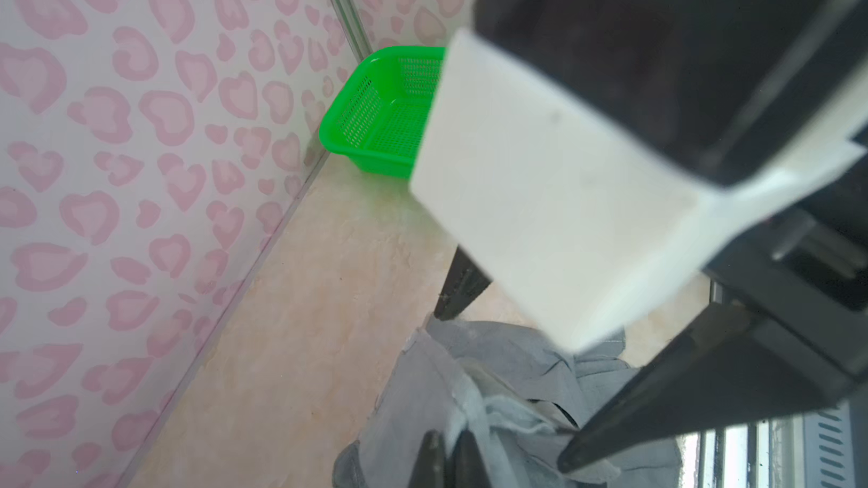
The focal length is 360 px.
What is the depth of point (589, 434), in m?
0.114
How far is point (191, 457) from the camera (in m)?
0.523
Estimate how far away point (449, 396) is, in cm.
9.9
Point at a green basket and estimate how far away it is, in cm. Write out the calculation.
Position in the image: (372, 126)
Endpoints: (360, 168), (396, 45)
Span in the image = sqrt((396 - 360)^2 + (168 - 45)^2) = 128 px
Actual span: about 25.9 cm
Depth = focal length * actual span / span in the image = 360 * 25.9 / 128 = 72.8 cm
